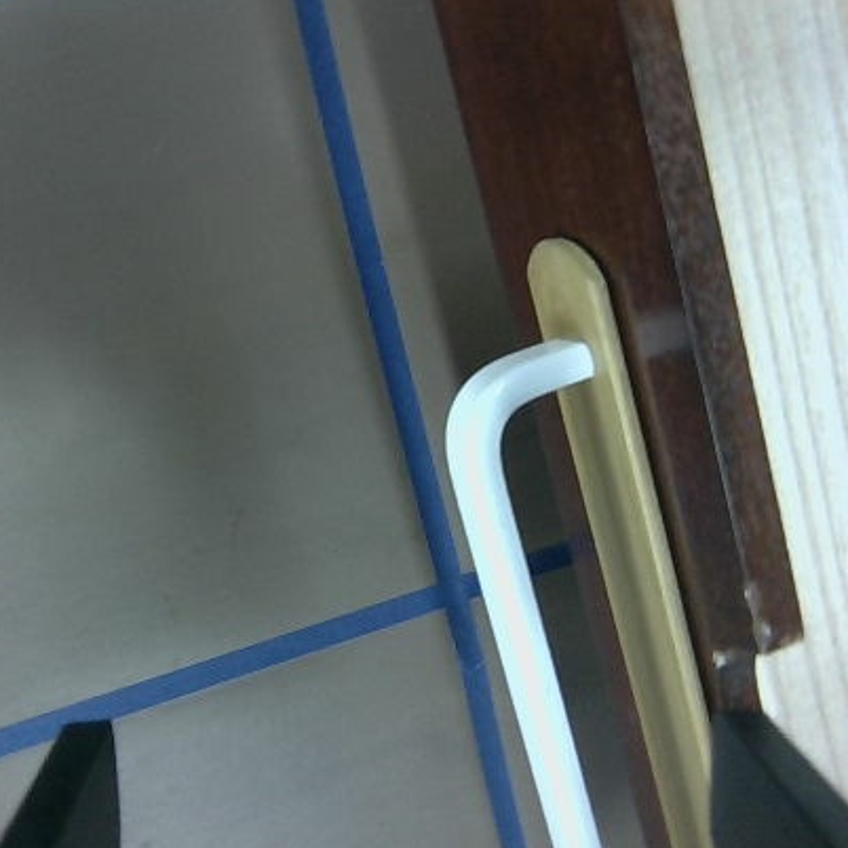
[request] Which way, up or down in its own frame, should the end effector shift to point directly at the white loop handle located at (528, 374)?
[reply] Up
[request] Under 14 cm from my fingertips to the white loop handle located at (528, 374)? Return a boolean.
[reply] True
